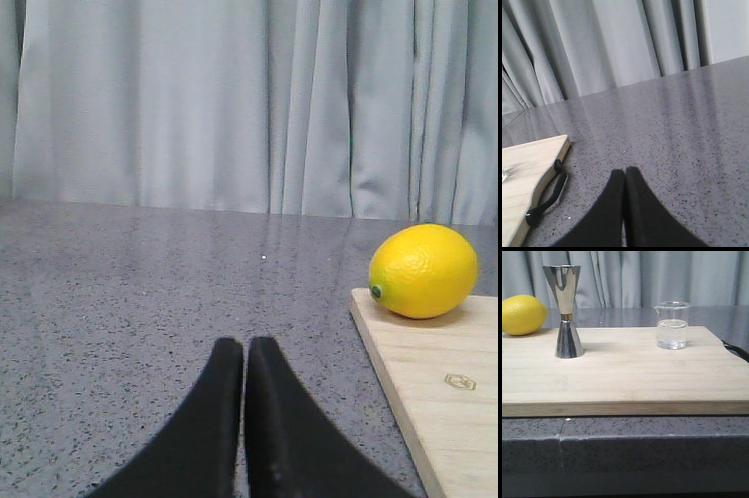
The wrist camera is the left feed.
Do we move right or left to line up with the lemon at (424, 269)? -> Should be right.
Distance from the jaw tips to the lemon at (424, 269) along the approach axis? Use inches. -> That'd be 8.6 in.
